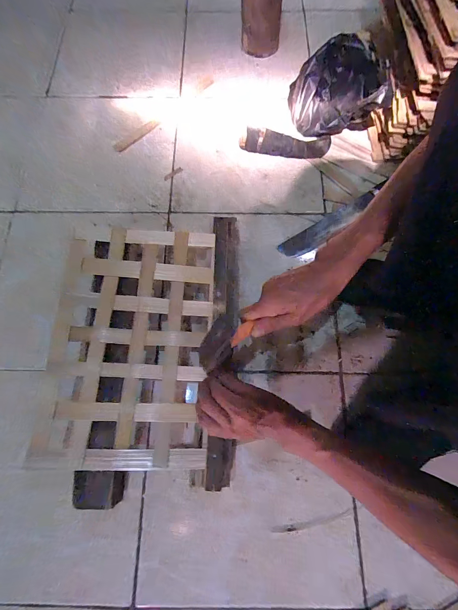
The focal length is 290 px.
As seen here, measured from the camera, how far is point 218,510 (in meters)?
0.410

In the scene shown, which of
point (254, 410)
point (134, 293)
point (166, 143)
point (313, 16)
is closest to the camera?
point (254, 410)

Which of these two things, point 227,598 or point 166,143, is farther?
point 166,143

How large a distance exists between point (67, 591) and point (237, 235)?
1.894 ft

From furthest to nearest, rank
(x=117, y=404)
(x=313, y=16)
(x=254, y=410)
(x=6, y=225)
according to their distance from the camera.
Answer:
(x=313, y=16) → (x=6, y=225) → (x=117, y=404) → (x=254, y=410)

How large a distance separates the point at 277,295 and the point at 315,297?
45mm

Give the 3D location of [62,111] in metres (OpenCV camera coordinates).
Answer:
(-0.356, -0.416, 0.623)

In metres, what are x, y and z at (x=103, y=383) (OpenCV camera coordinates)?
(-0.175, 0.109, 0.404)

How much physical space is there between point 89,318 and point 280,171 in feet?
1.485

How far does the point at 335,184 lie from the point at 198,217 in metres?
0.280

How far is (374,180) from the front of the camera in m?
0.571

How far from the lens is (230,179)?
0.585 metres

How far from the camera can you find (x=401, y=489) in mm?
289

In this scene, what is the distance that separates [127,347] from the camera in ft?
1.382

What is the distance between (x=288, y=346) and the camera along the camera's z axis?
48.5cm

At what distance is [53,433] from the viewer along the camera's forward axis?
0.385 metres

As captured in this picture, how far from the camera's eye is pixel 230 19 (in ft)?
2.541

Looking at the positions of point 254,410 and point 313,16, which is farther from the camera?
point 313,16

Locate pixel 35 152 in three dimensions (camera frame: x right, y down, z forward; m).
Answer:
(-0.408, -0.322, 0.613)

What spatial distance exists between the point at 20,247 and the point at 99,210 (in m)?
0.155

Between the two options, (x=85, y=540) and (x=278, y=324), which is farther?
(x=85, y=540)

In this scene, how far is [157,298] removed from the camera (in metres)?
0.446

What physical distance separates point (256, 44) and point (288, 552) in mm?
1105
